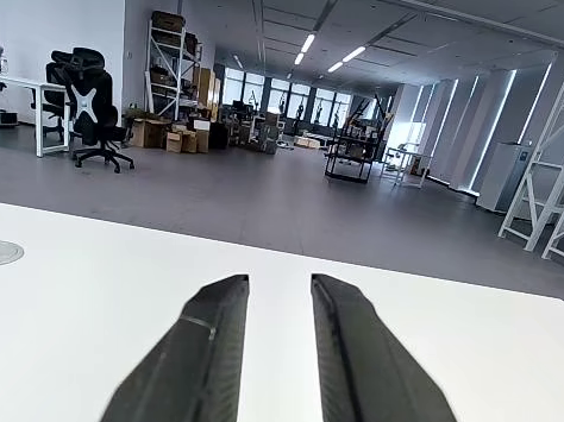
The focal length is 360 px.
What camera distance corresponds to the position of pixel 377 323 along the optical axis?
6.7 centimetres

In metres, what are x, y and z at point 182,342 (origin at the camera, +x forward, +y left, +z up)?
(0.061, 0.018, -0.023)

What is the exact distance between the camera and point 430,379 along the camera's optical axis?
0.059 metres

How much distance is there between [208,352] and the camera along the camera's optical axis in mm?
59

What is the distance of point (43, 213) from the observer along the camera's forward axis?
1.459ft

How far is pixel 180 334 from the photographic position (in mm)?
63

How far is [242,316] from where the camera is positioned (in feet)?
0.269

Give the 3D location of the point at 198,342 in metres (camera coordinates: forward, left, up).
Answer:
(0.061, 0.015, -0.023)

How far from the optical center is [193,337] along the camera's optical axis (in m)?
0.062

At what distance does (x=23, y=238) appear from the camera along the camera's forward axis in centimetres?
37.2

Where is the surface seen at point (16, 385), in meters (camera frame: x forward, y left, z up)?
(0.193, 0.150, -0.098)

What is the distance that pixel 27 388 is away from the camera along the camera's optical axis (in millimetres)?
193
